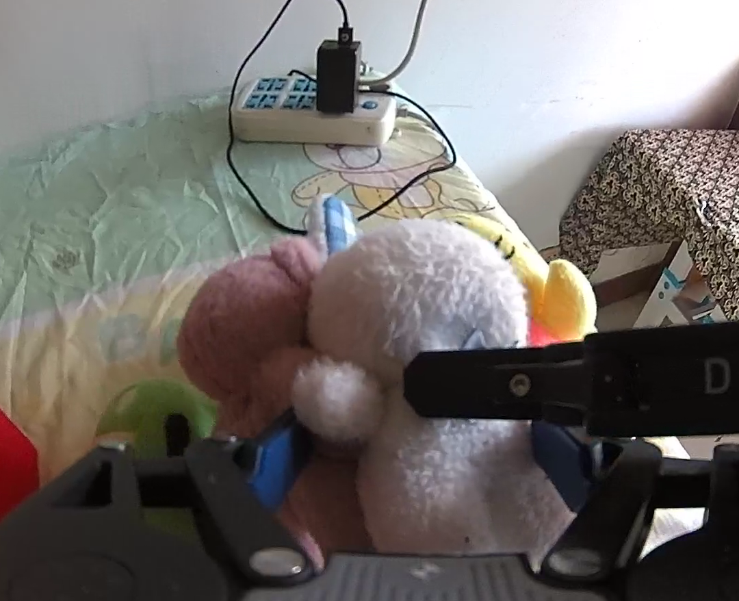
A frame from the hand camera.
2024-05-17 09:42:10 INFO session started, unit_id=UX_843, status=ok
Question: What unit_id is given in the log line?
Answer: The unit_id in the log line is UX_843.

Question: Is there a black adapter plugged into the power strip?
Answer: Yes, a black adapter is plugged into the power strip.

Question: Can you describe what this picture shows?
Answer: A black gripper with blue pads is at a group of plush toys on a bed with a cartoon-print sheet, with a power strip and cables behind them near a white wall.

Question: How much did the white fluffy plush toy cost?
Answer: The photo doesn't show what the white plush toy cost, so I can't tell.

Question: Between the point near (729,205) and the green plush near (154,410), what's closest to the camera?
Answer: The green plush.

